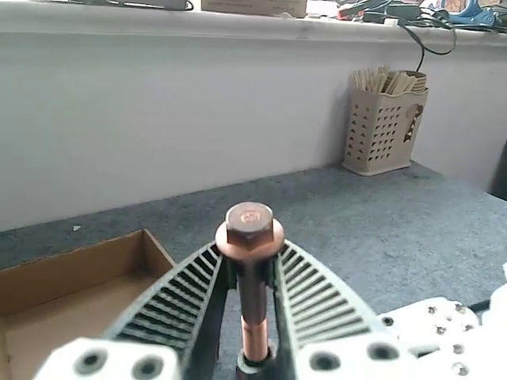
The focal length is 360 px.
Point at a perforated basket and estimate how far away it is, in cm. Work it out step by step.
Location: (384, 122)
Endpoints: (379, 173), (389, 95)
Size in pixels = sqrt((389 - 379)^2 + (173 - 95)^2) = 79 px
Physical size ≈ 15.4 cm
Distance = focal length * physical size / size in pixels = 360 * 15.4 / 79 = 70.2 cm
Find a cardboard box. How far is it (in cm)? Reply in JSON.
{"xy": [59, 298], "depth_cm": 35.9}
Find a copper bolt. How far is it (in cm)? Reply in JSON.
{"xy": [250, 237], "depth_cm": 11.4}
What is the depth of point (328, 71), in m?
0.608
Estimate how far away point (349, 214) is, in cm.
55.5
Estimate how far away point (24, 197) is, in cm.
44.4
